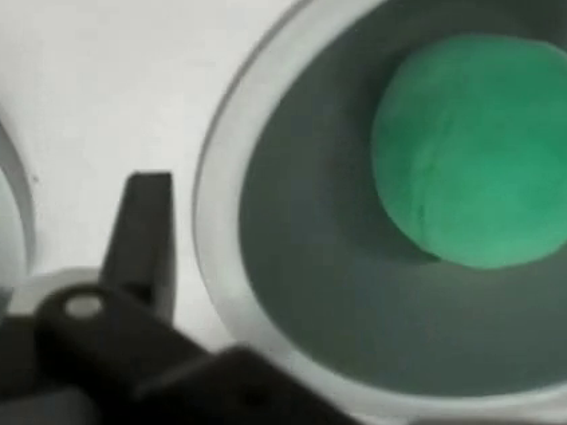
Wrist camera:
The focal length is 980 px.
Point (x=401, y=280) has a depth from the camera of 11 in.
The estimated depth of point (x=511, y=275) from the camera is 11 in.
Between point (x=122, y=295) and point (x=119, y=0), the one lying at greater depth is point (x=119, y=0).
